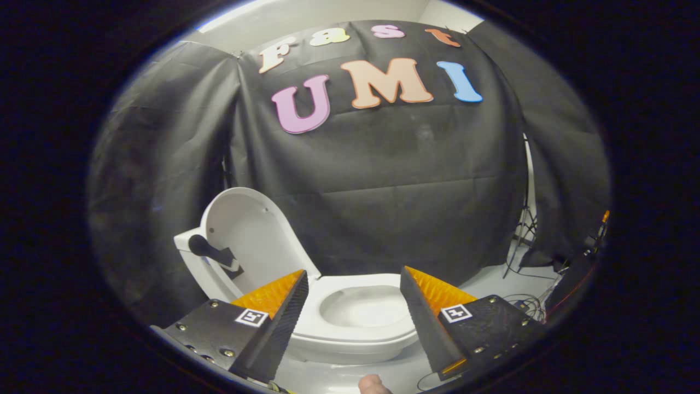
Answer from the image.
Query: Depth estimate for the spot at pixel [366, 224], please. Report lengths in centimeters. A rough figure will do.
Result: 77 centimeters
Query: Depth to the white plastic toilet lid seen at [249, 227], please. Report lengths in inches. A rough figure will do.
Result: 18 inches
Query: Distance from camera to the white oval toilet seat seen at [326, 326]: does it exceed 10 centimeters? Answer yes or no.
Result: yes
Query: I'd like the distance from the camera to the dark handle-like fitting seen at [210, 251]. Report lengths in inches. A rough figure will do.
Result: 10 inches
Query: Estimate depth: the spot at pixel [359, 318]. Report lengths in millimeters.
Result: 470 millimeters
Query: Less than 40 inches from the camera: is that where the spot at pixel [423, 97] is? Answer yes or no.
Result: yes
